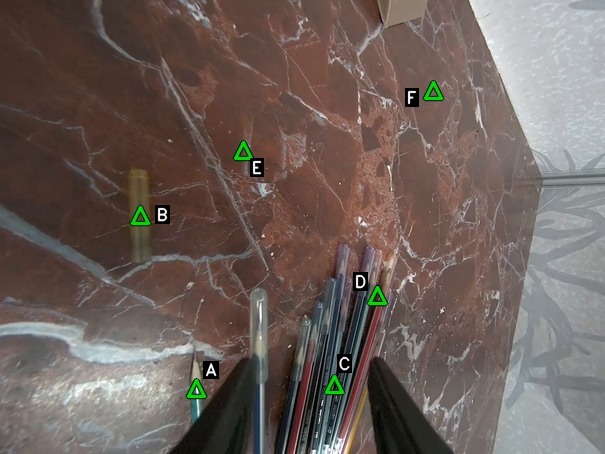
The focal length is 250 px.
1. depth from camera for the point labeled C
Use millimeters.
247 mm
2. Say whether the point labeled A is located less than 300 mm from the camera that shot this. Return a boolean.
True
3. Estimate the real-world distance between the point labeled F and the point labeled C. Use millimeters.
339 mm
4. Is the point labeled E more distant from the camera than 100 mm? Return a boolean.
True
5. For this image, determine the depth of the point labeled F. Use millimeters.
313 mm
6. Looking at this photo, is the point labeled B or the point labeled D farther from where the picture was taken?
The point labeled D
